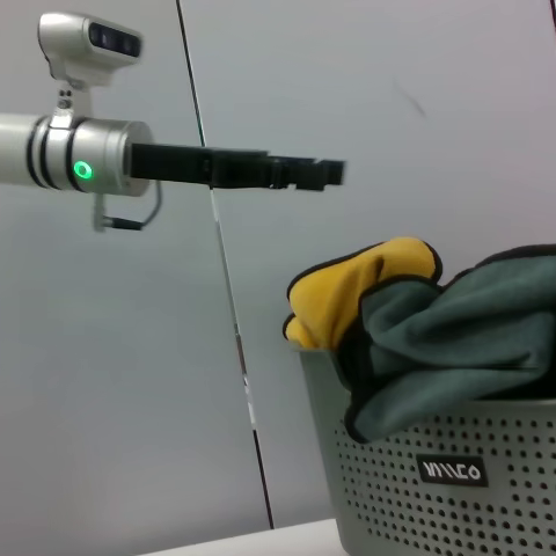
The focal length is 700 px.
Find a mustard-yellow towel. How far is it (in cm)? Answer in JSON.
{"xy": [352, 295], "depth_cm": 56.4}
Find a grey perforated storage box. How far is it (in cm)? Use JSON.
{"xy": [451, 488], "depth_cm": 49.8}
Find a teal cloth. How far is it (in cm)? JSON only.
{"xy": [474, 336], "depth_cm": 45.5}
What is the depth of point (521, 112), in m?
0.753
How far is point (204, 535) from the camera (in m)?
0.768
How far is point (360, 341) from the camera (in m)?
0.523
